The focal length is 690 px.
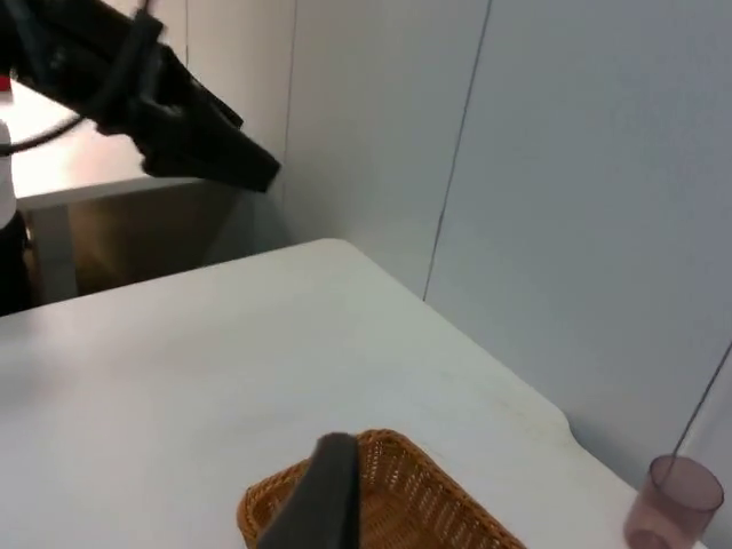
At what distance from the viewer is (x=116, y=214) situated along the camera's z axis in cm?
164.3

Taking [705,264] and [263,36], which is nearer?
[705,264]

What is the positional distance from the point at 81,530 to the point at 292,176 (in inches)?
31.56

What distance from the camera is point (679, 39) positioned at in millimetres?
665

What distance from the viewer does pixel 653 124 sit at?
70.3 centimetres

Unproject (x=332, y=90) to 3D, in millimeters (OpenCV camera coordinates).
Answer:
(-52, -329, 1130)

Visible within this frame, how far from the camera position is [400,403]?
85.0 cm

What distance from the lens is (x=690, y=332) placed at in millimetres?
722

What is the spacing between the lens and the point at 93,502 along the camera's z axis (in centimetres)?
66.6

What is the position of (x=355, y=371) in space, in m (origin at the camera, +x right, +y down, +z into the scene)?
(-0.012, 0.098, 0.889)

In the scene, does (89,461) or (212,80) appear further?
(212,80)

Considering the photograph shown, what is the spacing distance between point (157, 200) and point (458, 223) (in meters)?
0.870

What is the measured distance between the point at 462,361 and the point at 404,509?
0.957 ft

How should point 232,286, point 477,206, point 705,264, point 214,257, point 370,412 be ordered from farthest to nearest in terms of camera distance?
point 214,257, point 232,286, point 477,206, point 370,412, point 705,264

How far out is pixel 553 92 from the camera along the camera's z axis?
2.597ft

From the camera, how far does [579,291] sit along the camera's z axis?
0.823 m

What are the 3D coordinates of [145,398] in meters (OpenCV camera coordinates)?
(-0.247, 0.118, 0.792)

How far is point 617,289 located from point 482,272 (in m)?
0.207

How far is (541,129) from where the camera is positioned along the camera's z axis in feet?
2.678

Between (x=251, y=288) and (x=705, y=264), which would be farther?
(x=251, y=288)

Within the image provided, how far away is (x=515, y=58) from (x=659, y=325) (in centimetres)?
34.7

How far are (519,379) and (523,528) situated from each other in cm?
24.9

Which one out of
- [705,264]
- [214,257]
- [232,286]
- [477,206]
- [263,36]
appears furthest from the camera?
[214,257]
